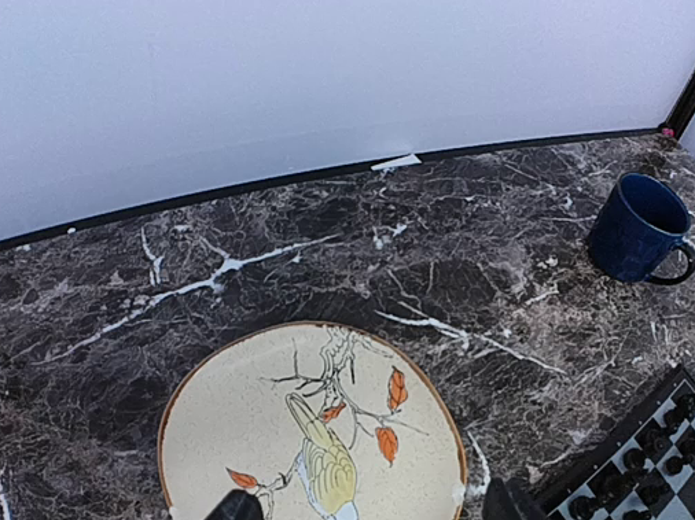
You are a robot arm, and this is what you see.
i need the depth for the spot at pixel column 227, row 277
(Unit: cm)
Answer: 39.7 cm.
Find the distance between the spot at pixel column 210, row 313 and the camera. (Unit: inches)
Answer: 14.7 in.
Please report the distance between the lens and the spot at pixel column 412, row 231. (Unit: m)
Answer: 0.453 m.
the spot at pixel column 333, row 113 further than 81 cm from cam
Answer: No.
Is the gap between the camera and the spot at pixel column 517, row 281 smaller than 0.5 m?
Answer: Yes.
